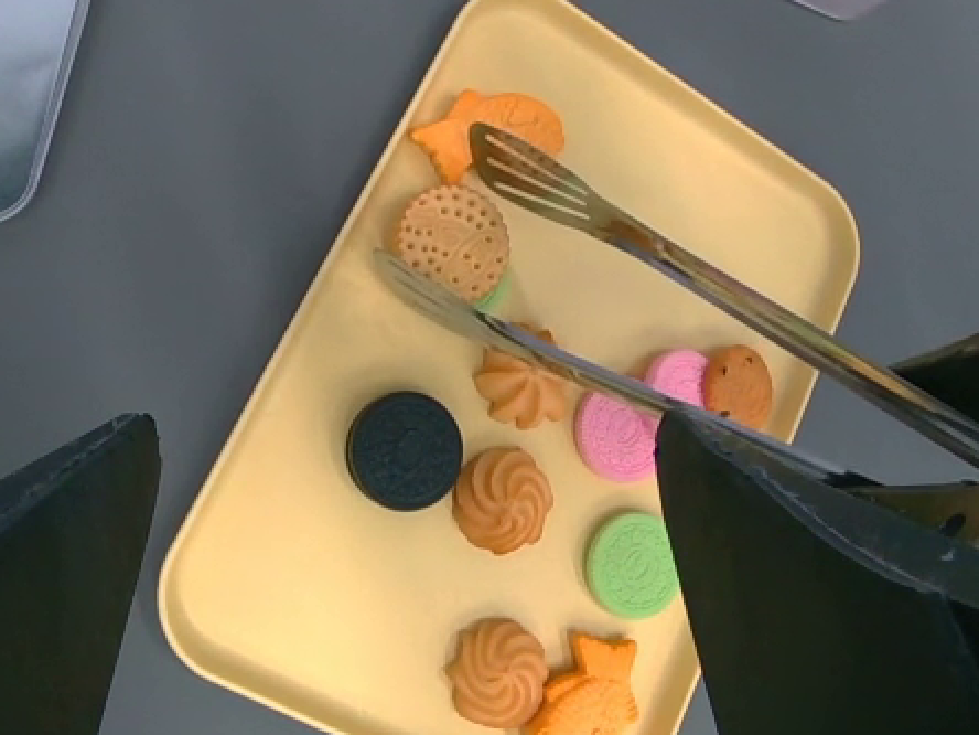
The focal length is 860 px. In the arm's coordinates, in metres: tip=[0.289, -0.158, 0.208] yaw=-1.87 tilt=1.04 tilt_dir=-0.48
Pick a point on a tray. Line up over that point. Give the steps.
Tray: at (323, 603)
Spot straight below the gripper: (269, 443)
Error right in the image ≈ 0.021 m
Error up in the image ≈ -0.061 m
Image right, in the arm's axes = (cos(yaw), sin(yaw)) = (cos(-1.87), sin(-1.87)) = (-0.295, -0.956)
Image up, in the arm's axes = (-sin(yaw), cos(yaw)) = (0.956, -0.295)
Move = error right × image right + error up × image up = 0.021 × (-0.295, -0.956) + (-0.061) × (0.956, -0.295) = (-0.065, -0.002) m
Target = tip + move = (0.289, -0.158) + (-0.065, -0.002) = (0.224, -0.160) m
Distance to move = √((-0.065)² + (-0.002)²) = 0.065 m
Lined up before moving (within 0.02 m)? 0.065 ≥ 0.02, so no
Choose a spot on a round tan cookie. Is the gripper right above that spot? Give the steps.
Round tan cookie: at (448, 235)
Spot straight below the gripper: (269, 443)
Error right in the image ≈ 0.064 m
Error up in the image ≈ 0.080 m
Image right, in the arm's axes = (cos(yaw), sin(yaw)) = (cos(-1.87), sin(-1.87)) = (-0.295, -0.956)
Image up, in the arm's axes = (-sin(yaw), cos(yaw)) = (0.956, -0.295)
Move = error right × image right + error up × image up = 0.064 × (-0.295, -0.956) + 0.080 × (0.956, -0.295) = (0.058, -0.085) m
Target = tip + move = (0.289, -0.158) + (0.058, -0.085) = (0.347, -0.243) m
Distance to move = √(0.058² + (-0.085)²) = 0.103 m
Lined up (within 0.02 m)? 0.103 ≥ 0.02, so no
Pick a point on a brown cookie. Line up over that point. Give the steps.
Brown cookie: at (737, 389)
Spot straight below the gripper: (269, 443)
Error right in the image ≈ 0.198 m
Error up in the image ≈ 0.022 m
Image right, in the arm's axes = (cos(yaw), sin(yaw)) = (cos(-1.87), sin(-1.87)) = (-0.295, -0.956)
Image up, in the arm's axes = (-sin(yaw), cos(yaw)) = (0.956, -0.295)
Move = error right × image right + error up × image up = 0.198 × (-0.295, -0.956) + 0.022 × (0.956, -0.295) = (-0.037, -0.196) m
Target = tip + move = (0.289, -0.158) + (-0.037, -0.196) = (0.252, -0.354) m
Distance to move = √((-0.037)² + (-0.196)²) = 0.199 m
Lined up before moving (within 0.02 m)? 0.199 ≥ 0.02, so no
